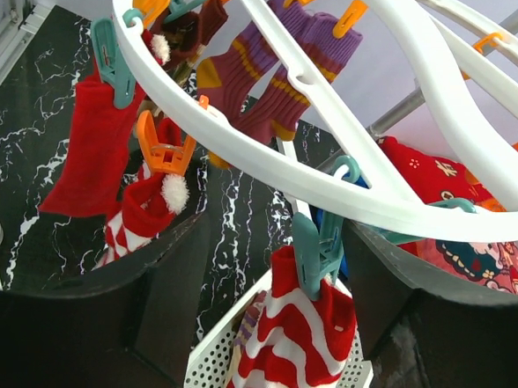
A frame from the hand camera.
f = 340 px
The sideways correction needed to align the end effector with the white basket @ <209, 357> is one hundred six millimetres left.
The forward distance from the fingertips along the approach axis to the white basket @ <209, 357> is forty-four millimetres.
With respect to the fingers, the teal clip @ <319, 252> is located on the right.
